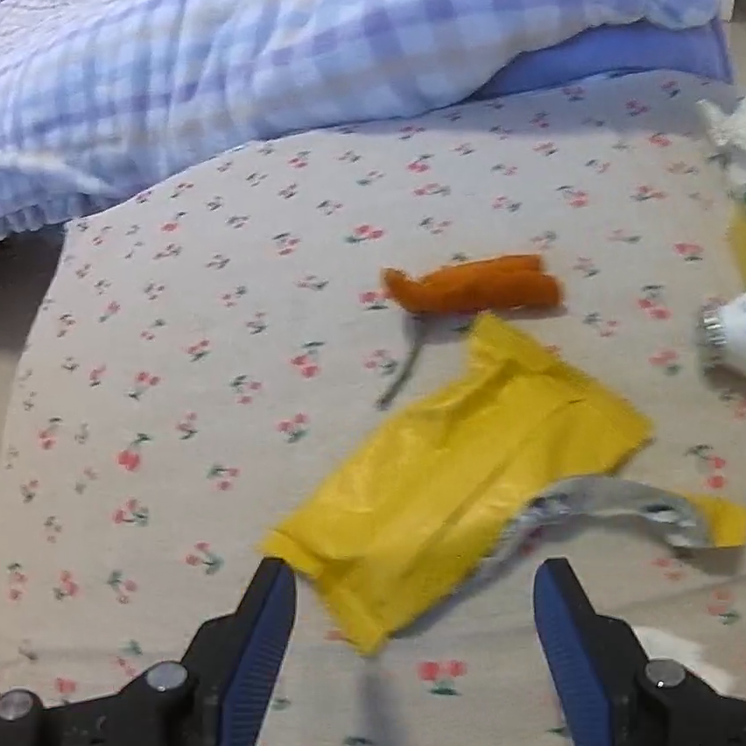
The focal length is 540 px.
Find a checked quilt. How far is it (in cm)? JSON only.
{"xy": [226, 53], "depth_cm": 30.6}
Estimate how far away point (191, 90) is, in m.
0.330
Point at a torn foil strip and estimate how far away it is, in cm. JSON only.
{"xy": [611, 504], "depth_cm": 16.7}
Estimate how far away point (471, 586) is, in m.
0.169
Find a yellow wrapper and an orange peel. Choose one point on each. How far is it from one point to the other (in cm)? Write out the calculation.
Yellow wrapper: pixel (453, 465), depth ≈ 17.1 cm
Orange peel: pixel (480, 285), depth ≈ 21.1 cm
Difference across the image ≈ 7.1 cm
Depth difference = 21.1 − 17.1 = 4.0 cm
Straight-line distance = √(difference across the image² + depth difference²) = √(7.1² + 4.0²) = 8.1 cm
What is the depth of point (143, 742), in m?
0.060
